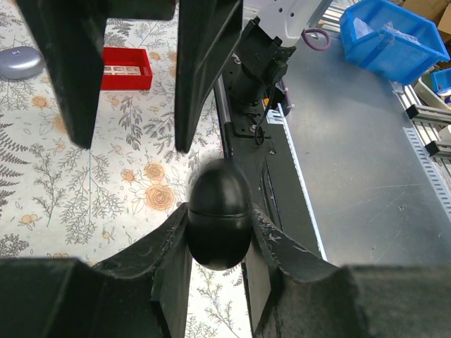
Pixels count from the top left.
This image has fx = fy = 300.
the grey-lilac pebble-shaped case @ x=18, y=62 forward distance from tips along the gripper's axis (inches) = 12.6
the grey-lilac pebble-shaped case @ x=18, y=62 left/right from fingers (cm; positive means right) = -29.5
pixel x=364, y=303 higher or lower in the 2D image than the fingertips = lower
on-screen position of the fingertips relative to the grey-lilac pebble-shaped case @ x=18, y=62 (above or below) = below
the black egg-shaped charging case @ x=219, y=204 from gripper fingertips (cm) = 4.6
